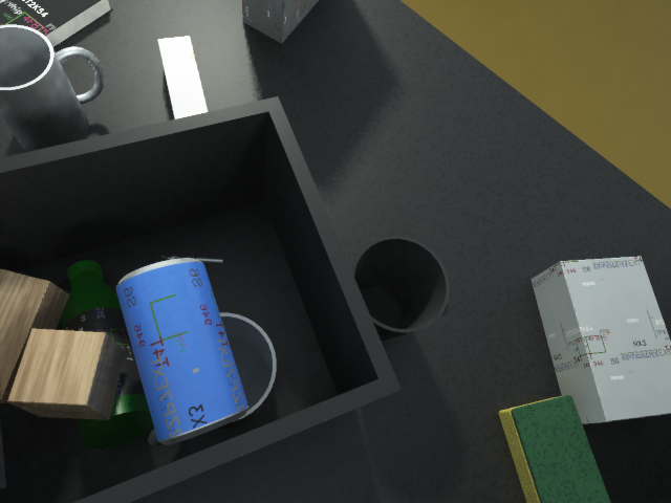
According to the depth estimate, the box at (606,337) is 514mm from the camera.
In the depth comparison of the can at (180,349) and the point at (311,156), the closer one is the can at (180,349).
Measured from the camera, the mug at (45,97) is 485mm away.
